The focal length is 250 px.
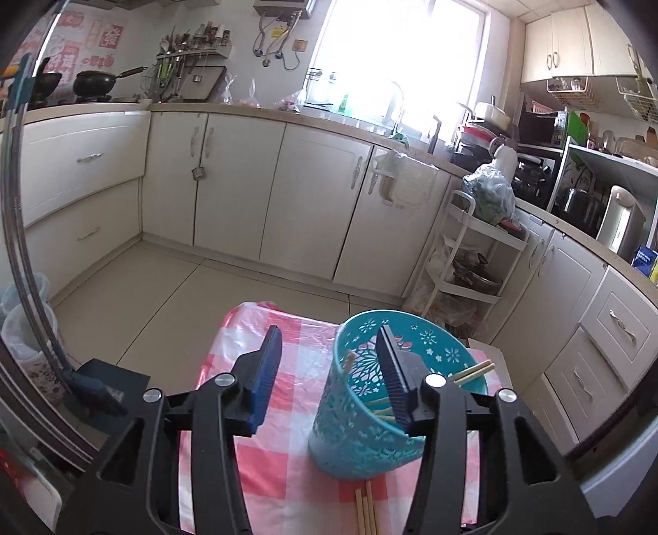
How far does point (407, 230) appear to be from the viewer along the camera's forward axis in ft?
3.588

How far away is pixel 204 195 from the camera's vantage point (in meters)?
1.058

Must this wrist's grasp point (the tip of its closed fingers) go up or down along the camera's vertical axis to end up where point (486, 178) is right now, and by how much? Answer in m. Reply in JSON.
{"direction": "up", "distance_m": 0.369}

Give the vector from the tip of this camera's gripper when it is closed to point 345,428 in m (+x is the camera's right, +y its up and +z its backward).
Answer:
(0.013, -0.077, -0.019)

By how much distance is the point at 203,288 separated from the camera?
1.038 m

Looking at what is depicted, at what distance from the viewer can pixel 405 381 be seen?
7.8cm

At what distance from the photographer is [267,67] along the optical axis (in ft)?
3.874

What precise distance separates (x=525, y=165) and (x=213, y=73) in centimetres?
196.5

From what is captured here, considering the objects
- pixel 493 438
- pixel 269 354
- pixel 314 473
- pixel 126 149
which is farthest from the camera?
pixel 126 149

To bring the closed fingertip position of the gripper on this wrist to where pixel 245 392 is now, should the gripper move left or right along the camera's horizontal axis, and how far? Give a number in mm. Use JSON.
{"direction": "left", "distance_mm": 26}

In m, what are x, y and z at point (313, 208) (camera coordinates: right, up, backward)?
(-0.057, 0.255, -1.078)

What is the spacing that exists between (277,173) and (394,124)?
85.3 cm

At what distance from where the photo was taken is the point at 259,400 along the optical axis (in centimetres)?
7.4

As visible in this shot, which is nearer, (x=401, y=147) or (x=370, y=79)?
(x=401, y=147)

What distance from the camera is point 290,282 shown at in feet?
4.070

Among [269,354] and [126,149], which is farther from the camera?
[126,149]

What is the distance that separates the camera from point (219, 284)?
1.100 meters

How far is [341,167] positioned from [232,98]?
0.728m

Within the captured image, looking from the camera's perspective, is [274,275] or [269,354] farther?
[274,275]

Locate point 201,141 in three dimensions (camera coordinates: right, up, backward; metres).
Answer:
(-0.562, 0.562, -0.933)

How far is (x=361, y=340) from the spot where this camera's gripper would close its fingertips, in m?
0.105

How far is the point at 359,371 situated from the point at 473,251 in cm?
104.4

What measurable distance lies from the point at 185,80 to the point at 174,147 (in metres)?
0.646

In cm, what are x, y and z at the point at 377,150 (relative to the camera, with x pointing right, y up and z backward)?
(20.7, 47.9, -94.2)

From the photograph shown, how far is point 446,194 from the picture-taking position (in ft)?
3.298

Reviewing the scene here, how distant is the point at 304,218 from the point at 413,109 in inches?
42.29

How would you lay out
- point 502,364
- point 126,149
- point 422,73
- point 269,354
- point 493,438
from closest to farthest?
1. point 493,438
2. point 269,354
3. point 502,364
4. point 126,149
5. point 422,73
